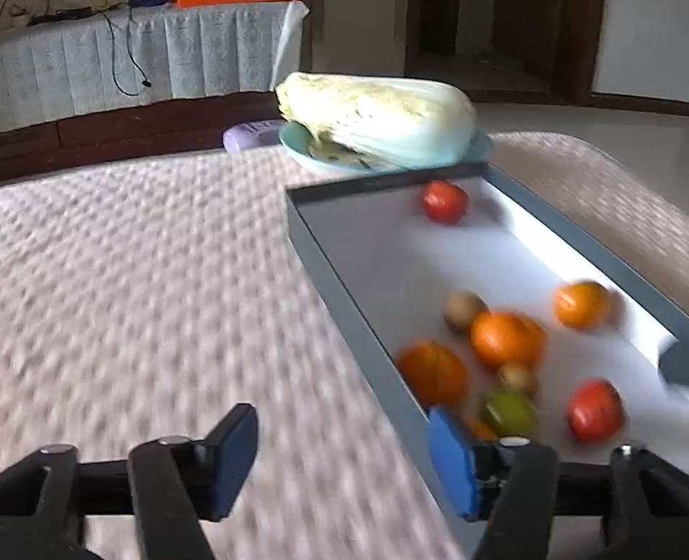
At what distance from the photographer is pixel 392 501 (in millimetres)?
223

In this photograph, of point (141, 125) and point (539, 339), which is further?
point (141, 125)

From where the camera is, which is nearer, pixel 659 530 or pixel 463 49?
pixel 659 530

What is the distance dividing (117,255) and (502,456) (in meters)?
0.358

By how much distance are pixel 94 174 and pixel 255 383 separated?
0.360 meters

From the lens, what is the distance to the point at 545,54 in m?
2.801

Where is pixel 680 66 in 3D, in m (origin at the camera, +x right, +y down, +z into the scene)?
(1.894, -1.217, 2.419)

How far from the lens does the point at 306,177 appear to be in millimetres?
500

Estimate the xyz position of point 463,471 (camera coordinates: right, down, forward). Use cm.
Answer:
(2.5, 4.0, 10.6)

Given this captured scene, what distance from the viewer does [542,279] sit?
36.2 centimetres

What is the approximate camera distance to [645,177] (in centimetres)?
184.9

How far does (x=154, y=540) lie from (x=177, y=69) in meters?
1.781

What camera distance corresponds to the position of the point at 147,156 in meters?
1.742

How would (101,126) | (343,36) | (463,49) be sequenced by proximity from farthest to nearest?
(463,49), (343,36), (101,126)

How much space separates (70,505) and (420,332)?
256mm

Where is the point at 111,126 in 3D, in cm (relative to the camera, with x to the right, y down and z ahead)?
(-79.3, -52.8, 165.4)

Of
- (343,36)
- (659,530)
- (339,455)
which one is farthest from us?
(343,36)

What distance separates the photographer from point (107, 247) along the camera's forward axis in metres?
0.399

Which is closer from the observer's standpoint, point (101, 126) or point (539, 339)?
point (539, 339)

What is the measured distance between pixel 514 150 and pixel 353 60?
1.711m

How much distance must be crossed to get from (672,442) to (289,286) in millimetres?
257

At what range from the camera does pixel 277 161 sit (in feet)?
1.721

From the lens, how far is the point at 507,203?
1.358ft
